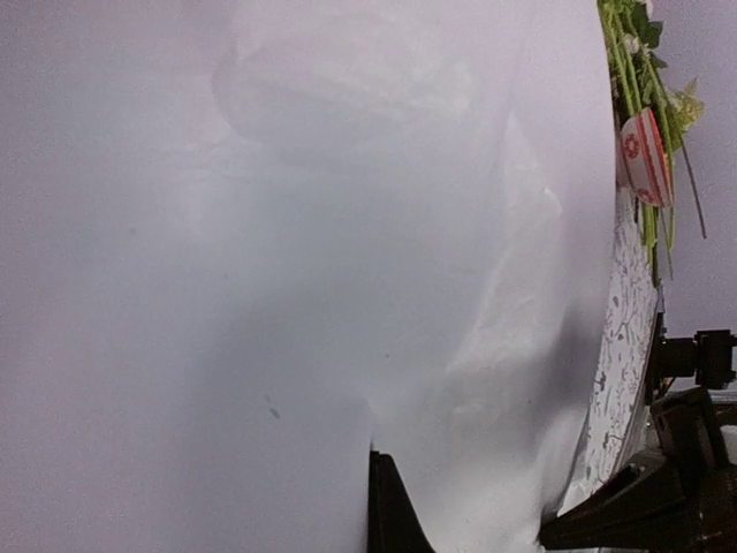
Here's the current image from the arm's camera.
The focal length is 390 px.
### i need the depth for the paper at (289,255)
Approximately 8.7 cm

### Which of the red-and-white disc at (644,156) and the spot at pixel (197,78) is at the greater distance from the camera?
The red-and-white disc at (644,156)

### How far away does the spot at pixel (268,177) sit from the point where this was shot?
Approximately 8.6 cm

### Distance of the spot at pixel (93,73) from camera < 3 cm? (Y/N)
N

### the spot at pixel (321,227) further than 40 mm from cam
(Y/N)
Y

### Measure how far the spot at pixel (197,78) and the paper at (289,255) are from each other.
Approximately 4.6 cm

